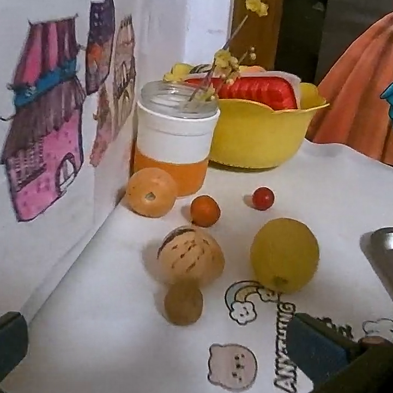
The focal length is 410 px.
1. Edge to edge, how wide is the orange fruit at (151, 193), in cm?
4.7 cm.
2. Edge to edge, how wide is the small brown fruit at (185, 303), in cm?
2.7 cm.
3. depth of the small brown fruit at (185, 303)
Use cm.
26.3 cm.
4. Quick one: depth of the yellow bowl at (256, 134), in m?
0.441 m.
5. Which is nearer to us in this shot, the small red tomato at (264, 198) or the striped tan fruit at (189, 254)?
The striped tan fruit.
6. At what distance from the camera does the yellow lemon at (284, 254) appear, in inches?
11.3 in.
